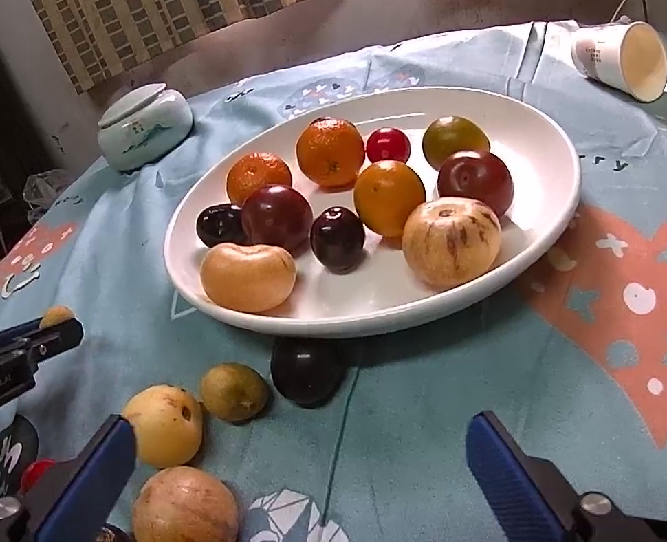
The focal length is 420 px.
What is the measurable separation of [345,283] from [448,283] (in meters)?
0.058

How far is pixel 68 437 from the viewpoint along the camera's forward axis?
19.7 cm

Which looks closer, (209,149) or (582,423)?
(582,423)

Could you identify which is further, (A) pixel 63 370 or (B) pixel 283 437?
(A) pixel 63 370

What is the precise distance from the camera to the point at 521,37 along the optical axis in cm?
43.6

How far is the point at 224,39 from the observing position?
1.027 meters

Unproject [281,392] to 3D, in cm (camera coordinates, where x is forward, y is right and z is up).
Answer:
(17.2, -2.2, -5.1)

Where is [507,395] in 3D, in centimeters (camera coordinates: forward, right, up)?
(14.9, 6.8, -4.7)

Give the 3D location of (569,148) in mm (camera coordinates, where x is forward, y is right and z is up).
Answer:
(203, 132, 69)

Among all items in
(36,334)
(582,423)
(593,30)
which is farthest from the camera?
(593,30)

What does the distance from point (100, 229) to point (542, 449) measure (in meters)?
0.422

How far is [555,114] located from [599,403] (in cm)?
24.9

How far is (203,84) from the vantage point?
44.70 inches

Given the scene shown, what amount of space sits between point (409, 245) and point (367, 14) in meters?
0.971

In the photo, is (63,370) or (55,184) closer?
(63,370)

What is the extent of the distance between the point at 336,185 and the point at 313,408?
15.9 cm

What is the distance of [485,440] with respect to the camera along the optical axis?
95 millimetres

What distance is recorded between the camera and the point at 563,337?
159mm

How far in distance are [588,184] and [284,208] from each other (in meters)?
0.185

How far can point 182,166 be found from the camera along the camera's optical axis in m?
0.431

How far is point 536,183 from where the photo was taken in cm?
22.1

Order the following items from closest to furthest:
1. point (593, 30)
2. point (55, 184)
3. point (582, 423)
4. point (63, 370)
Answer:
1. point (582, 423)
2. point (63, 370)
3. point (593, 30)
4. point (55, 184)

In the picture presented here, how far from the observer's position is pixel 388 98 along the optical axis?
1.093 ft
